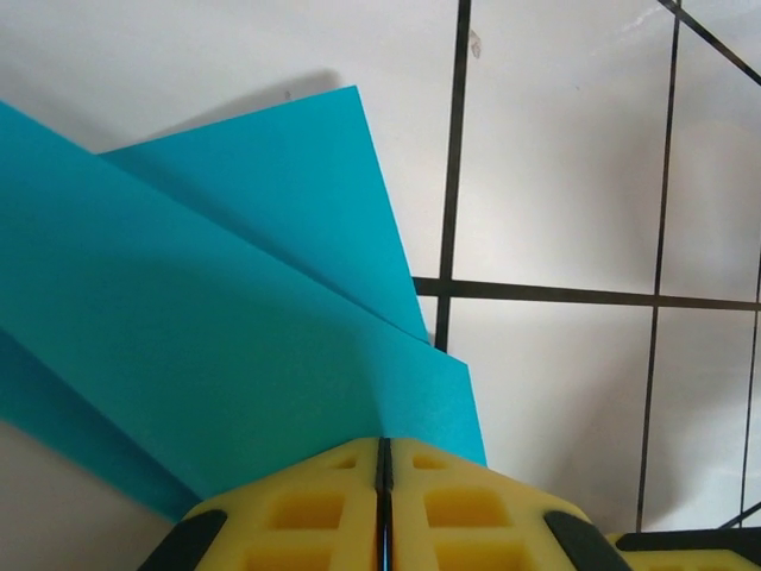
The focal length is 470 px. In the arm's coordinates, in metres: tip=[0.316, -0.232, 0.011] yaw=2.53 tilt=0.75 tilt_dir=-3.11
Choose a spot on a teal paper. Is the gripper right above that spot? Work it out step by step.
Teal paper: at (38, 403)
Where the gripper would land: (374, 454)
Gap right in the picture: about -0.056 m
Gap up in the picture: about 0.019 m
Picture right, in the arm's axes = (cos(yaw), sin(yaw)) = (cos(2.53), sin(2.53)) = (-0.819, 0.574)
Picture up, in the arm's axes = (-sin(yaw), cos(yaw)) = (-0.574, -0.819)
Move = gap right * picture right + gap up * picture up = -0.056 * (-0.819, 0.574) + 0.019 * (-0.574, -0.819) = (0.035, -0.048) m
Goal = tip + move = (0.316, -0.232) + (0.035, -0.048) = (0.351, -0.280) m
Length of the move = sqrt(0.035^2 + (-0.048)^2) = 0.059 m
Lined up (within 0.02 m)? 0.059 >= 0.02, so no
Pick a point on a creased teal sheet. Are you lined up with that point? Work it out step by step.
Creased teal sheet: at (236, 368)
Where the gripper would land: (374, 454)
Gap right in the picture: about -0.034 m
Gap up in the picture: about 0.024 m
Picture right, in the arm's axes = (cos(yaw), sin(yaw)) = (cos(2.53), sin(2.53)) = (-0.819, 0.574)
Picture up, in the arm's axes = (-sin(yaw), cos(yaw)) = (-0.574, -0.819)
Move = gap right * picture right + gap up * picture up = -0.034 * (-0.819, 0.574) + 0.024 * (-0.574, -0.819) = (0.014, -0.039) m
Goal = tip + move = (0.316, -0.232) + (0.014, -0.039) = (0.330, -0.271) m
Length of the move = sqrt(0.014^2 + (-0.039)^2) = 0.041 m
Lined up (within 0.02 m)? 0.041 >= 0.02, so no
